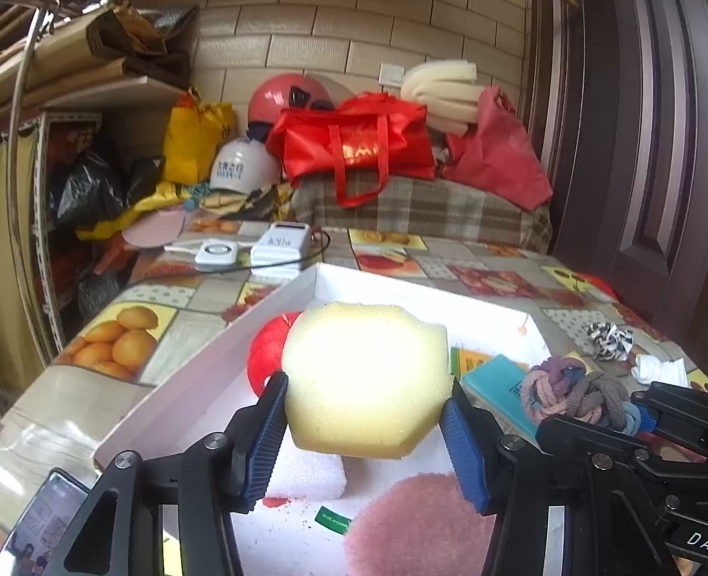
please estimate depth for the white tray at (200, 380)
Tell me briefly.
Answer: About 7 in from the camera.
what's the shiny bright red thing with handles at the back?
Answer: a red bag
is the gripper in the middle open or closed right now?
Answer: it's partly open, with its jaws closed around the object between them.
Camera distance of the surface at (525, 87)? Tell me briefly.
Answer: About 36 in from the camera.
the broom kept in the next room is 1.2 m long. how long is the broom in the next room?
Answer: 1.2 m
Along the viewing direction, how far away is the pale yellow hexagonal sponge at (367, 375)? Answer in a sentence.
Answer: I'd estimate 4 in.
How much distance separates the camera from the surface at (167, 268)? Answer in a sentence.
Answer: That's 15 in.
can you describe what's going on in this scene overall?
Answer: a black gripper with blue pads is holding a pale yellow sponge over a white box on a table with a fruit-patterned cover. the box has a few other things in it, including something red and round and a fuzzy pink item. behind it there are bags and helmets against a tiled wall, with a dark panelled door on the right.
